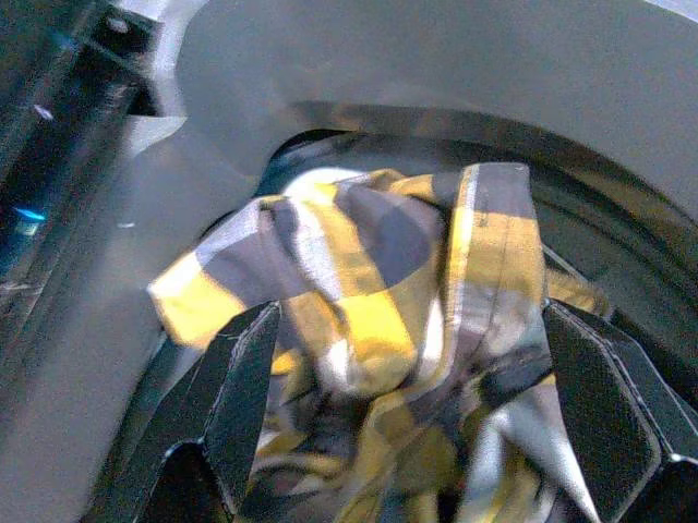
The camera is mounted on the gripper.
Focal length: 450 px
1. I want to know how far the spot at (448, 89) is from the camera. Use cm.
around 18.4 centimetres
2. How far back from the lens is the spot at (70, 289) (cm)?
around 18.1 centimetres
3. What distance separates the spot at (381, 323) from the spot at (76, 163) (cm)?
around 13.4 centimetres
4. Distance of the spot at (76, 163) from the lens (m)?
around 0.173 metres
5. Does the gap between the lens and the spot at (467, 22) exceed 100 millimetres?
yes
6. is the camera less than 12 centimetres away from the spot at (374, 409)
no
